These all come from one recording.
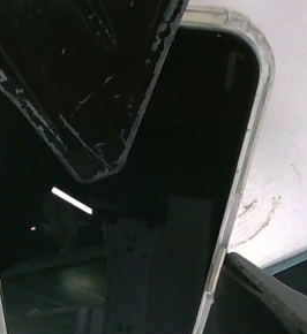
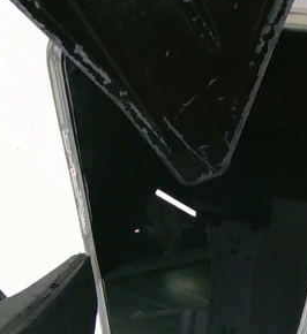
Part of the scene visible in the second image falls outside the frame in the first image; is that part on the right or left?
Left

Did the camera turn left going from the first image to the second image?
Yes

